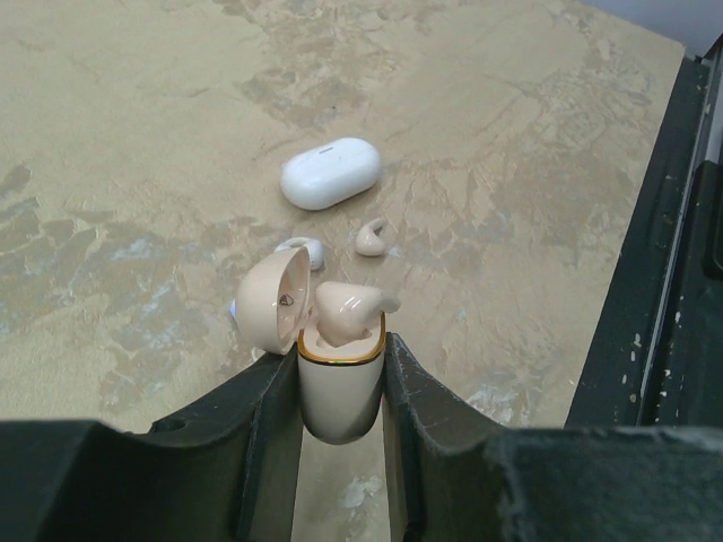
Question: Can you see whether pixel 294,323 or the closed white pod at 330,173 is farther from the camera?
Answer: Probably the closed white pod at 330,173.

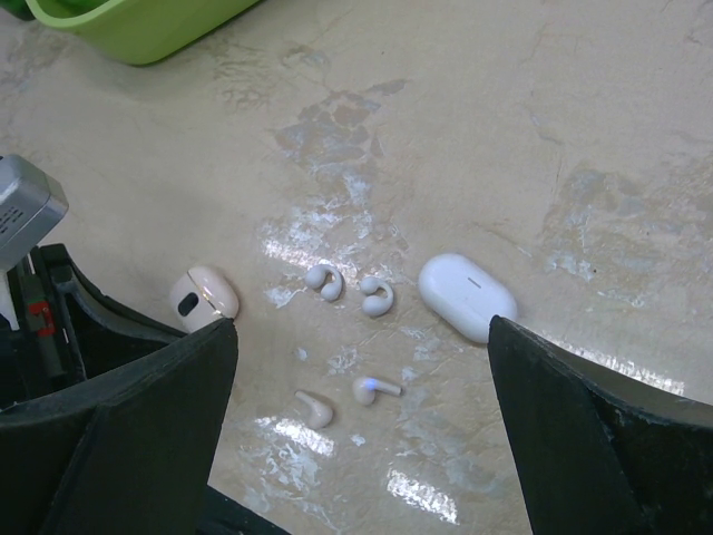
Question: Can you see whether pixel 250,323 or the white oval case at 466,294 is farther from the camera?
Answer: Probably pixel 250,323.

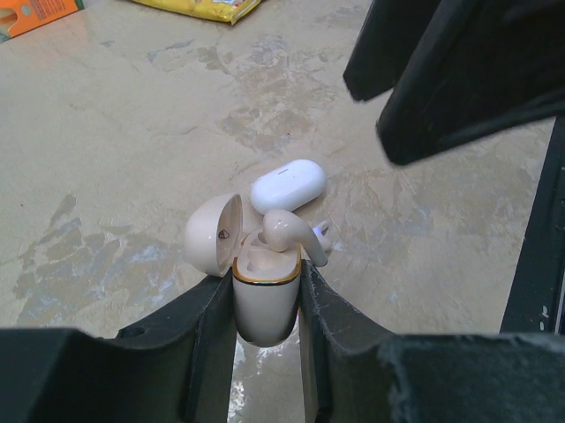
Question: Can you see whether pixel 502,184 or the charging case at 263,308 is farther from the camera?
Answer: Probably pixel 502,184.

